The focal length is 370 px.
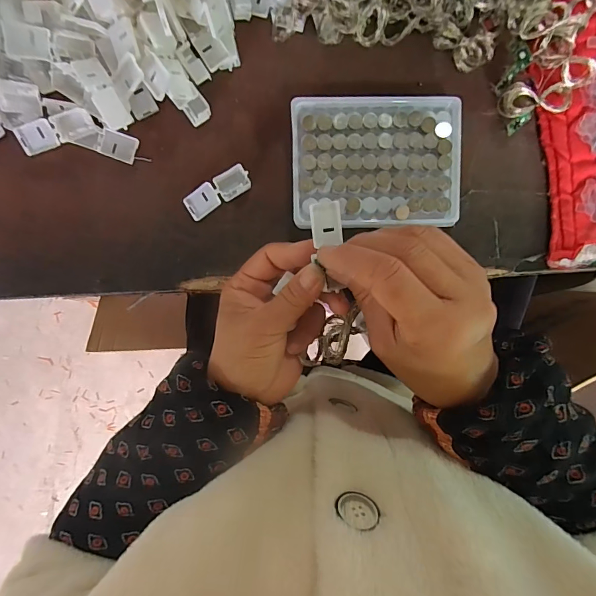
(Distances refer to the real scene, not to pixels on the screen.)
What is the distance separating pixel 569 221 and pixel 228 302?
28.5cm

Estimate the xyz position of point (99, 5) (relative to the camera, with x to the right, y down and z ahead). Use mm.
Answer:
(-134, -196, 263)

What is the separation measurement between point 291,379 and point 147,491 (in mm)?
125

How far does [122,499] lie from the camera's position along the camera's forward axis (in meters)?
0.259

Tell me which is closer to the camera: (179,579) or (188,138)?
(179,579)

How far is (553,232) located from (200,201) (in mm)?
292

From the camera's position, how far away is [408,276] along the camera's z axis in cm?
18.4

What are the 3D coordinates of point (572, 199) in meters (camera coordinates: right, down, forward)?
(0.227, -0.081, 0.306)

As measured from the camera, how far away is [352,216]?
0.298 metres

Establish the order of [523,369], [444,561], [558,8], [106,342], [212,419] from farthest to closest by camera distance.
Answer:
[106,342], [558,8], [212,419], [523,369], [444,561]

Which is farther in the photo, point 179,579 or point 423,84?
point 423,84

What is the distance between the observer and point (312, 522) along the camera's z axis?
0.195 metres

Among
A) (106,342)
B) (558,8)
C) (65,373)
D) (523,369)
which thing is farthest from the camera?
(65,373)

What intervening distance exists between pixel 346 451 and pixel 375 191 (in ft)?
0.642

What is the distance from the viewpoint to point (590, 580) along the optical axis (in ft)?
0.587

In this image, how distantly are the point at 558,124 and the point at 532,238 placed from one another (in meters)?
0.090

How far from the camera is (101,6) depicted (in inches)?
10.36

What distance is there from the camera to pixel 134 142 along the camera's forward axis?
29.4 centimetres

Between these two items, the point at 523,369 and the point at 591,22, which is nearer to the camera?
the point at 523,369

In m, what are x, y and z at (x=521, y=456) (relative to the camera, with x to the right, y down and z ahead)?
(0.137, 0.097, 0.220)

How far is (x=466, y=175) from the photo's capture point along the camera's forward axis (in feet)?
1.014

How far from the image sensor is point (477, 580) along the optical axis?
0.159 meters

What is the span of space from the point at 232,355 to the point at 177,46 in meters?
0.226
